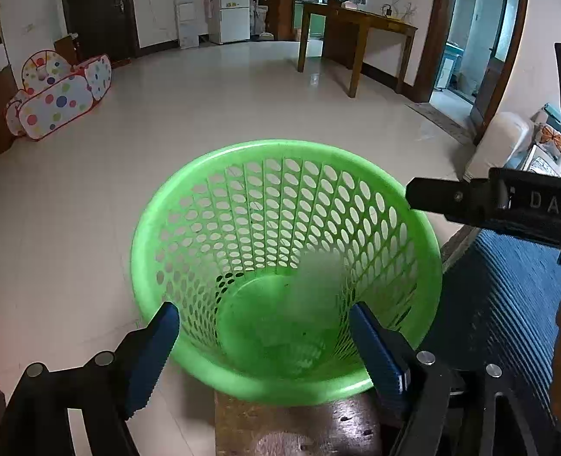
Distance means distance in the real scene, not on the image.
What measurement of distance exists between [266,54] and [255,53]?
0.458 ft

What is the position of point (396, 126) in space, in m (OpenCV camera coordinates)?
(0.878, -0.760, 1.757)

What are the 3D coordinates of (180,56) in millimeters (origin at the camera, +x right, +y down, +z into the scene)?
(-1266, -2270, 2778)

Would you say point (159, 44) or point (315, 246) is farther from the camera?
point (159, 44)

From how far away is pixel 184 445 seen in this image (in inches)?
19.93

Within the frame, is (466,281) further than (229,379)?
Yes

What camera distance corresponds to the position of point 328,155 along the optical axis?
29.5cm

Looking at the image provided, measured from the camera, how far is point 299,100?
1874 mm

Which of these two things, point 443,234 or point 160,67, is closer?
point 443,234

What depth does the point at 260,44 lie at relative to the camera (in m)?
3.24

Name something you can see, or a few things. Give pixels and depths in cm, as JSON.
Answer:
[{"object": "basket", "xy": [284, 270], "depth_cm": 43.8}]

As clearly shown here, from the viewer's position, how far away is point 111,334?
702mm

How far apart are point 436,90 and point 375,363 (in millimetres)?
3801

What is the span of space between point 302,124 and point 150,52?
3.29m

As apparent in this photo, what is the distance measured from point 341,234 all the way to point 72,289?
1.00 m

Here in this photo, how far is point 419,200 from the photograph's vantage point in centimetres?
13.4

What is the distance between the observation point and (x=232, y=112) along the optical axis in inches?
66.19

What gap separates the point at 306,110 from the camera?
1.76 m
